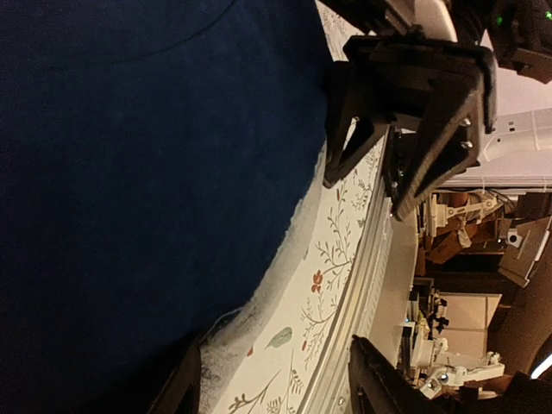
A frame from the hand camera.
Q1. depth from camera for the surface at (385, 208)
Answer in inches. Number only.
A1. 16.1

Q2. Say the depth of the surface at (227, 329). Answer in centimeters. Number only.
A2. 13.1

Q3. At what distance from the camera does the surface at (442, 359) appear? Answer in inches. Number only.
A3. 31.2

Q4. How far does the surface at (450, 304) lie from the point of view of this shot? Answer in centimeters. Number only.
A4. 306.3

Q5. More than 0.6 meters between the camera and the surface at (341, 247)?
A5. No

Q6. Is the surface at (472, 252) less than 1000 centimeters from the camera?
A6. Yes

